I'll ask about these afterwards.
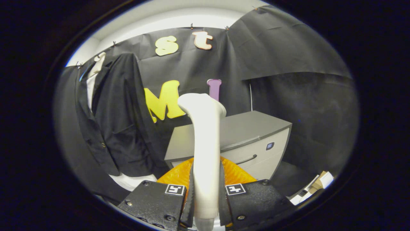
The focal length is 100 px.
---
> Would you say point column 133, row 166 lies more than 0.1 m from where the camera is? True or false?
True
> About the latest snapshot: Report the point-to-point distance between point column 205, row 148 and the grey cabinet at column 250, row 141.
0.259 m
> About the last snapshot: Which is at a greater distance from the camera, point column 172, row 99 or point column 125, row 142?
Point column 172, row 99
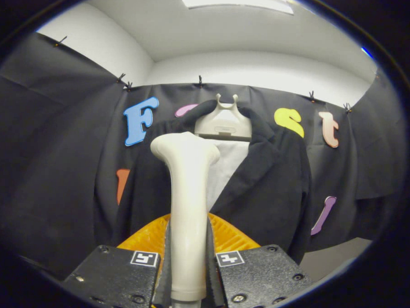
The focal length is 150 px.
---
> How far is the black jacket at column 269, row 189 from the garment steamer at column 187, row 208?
0.188 m
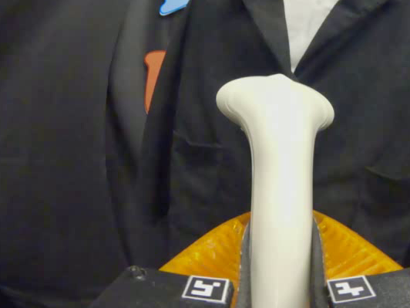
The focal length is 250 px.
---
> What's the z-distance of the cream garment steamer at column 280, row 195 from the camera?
0.116 m
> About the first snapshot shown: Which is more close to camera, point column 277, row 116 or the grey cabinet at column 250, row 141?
The grey cabinet at column 250, row 141
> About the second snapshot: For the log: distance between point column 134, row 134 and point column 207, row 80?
0.813 m
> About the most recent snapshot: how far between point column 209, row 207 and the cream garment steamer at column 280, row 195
0.219 m
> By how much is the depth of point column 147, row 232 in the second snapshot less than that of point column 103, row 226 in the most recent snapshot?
0.920 m
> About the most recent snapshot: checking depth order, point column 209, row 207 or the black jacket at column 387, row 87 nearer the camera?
The black jacket at column 387, row 87
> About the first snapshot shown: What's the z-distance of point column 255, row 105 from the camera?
0.845 m
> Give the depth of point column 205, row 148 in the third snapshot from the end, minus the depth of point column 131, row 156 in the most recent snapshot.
-0.869 m
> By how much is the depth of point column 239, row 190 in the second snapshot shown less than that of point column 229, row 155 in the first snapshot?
0.085 m
